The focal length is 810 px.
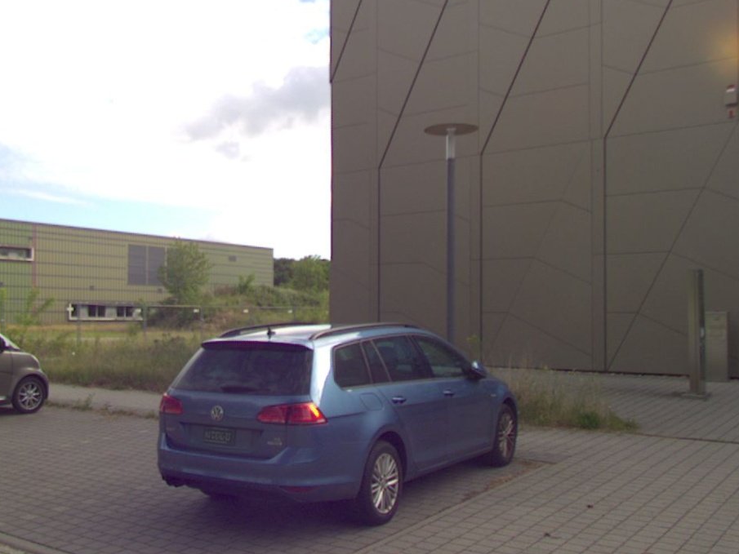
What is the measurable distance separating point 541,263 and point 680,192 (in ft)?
9.95

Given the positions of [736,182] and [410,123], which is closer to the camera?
[736,182]

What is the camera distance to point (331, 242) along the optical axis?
22007 mm

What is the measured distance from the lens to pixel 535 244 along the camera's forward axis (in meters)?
19.3

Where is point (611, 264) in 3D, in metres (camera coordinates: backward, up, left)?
(-18.42, 0.23, -4.95)

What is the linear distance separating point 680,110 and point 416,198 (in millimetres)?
5954

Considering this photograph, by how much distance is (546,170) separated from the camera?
63.0 ft

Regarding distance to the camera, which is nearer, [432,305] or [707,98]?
[707,98]

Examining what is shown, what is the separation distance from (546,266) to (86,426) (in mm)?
11542

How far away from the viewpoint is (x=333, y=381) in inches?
232

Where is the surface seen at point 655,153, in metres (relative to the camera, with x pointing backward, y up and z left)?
(-18.12, 2.44, -5.69)

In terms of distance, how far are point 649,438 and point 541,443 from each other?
130 cm

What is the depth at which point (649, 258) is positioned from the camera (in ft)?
59.2

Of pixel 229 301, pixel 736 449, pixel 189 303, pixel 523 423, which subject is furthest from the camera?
pixel 229 301

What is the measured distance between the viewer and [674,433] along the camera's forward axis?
10686mm

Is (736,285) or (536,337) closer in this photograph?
(736,285)

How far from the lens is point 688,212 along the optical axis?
698 inches

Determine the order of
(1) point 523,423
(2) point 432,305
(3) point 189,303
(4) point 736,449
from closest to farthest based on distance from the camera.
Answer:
1. (1) point 523,423
2. (4) point 736,449
3. (2) point 432,305
4. (3) point 189,303

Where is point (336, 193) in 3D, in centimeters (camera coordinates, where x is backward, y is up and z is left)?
(-2205, 216, 95)

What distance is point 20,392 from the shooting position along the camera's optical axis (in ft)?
38.5

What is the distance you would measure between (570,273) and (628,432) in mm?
8405

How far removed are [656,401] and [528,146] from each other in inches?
294

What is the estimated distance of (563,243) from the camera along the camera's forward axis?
18898 mm
